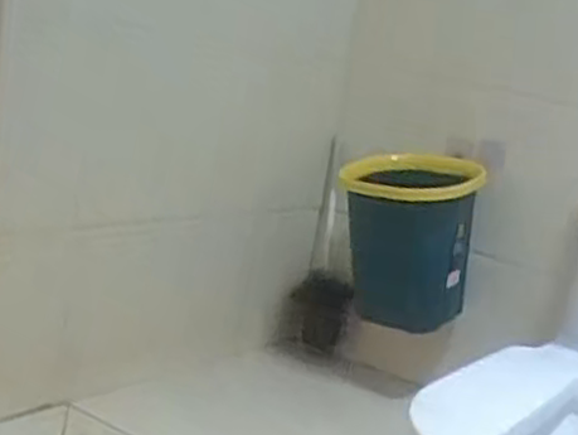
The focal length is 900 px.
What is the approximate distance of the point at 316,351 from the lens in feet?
6.049

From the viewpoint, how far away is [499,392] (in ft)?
4.251

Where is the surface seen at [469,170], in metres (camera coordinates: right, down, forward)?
(0.354, -0.091, 1.760)

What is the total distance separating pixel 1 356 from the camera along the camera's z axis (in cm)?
131.3

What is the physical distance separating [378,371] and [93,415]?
0.693m

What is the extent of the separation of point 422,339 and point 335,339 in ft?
0.578

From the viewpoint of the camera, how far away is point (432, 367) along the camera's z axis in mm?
1881

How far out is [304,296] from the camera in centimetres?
177.0

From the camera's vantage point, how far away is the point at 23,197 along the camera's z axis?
1.435m

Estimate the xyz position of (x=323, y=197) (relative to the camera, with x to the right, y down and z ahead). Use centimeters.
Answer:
(7.4, -4.3, 193.9)

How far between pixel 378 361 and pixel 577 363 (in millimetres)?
514

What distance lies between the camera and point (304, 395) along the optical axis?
1.625 m

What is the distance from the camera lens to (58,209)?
4.780 ft

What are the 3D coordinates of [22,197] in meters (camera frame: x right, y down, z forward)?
(-0.419, -0.031, 1.435)

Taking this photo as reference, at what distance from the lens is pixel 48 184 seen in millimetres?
1436
